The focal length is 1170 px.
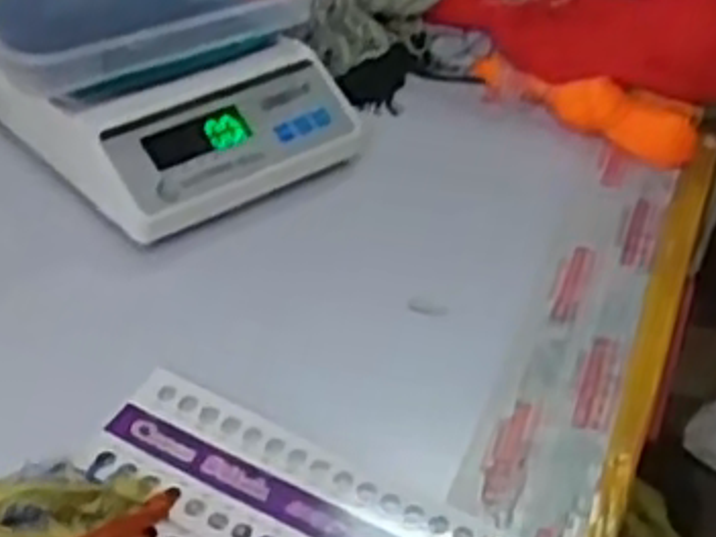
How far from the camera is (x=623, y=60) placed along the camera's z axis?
88.2cm

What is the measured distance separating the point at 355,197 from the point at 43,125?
0.215 metres

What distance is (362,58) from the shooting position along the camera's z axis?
90.8 centimetres

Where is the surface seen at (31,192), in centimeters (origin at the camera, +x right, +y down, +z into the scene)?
(-21.8, -5.1, 77.4)

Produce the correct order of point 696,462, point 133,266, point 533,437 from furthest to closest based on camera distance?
point 696,462 → point 133,266 → point 533,437

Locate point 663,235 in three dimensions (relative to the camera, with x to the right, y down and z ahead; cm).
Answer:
(20.4, -2.2, 80.0)

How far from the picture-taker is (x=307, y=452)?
0.612 m

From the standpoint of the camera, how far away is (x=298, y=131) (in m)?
0.785

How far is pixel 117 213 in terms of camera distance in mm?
717

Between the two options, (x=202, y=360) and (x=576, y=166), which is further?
(x=576, y=166)

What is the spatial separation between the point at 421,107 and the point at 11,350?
357 mm

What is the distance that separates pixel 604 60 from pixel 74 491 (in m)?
0.529

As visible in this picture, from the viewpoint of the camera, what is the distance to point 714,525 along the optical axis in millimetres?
1363

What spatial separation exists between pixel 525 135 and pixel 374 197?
0.150 m

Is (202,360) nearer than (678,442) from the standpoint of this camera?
Yes

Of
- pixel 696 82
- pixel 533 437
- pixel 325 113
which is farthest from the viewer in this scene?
pixel 696 82

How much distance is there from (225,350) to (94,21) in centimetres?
27.7

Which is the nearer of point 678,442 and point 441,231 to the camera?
point 441,231

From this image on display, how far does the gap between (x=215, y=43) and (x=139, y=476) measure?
314 millimetres

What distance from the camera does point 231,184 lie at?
0.751 m

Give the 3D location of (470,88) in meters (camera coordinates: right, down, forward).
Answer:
(0.087, -0.140, 0.928)

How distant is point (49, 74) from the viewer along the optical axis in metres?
0.704

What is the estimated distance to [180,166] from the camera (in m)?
0.727
